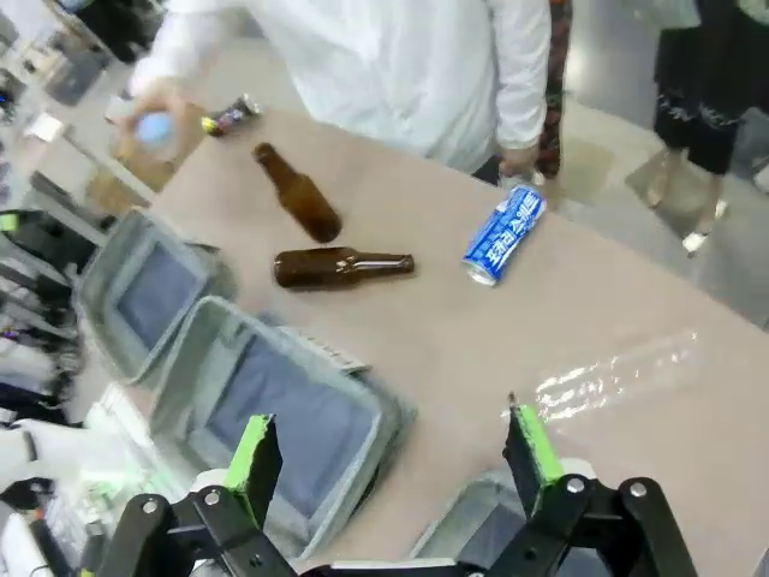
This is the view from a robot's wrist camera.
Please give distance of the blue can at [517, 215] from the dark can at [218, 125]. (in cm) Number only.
62.6
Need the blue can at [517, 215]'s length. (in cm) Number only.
14.0
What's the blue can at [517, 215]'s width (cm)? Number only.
4.6
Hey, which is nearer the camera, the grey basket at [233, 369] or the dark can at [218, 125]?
grey basket
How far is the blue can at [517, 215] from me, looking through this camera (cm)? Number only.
51.0
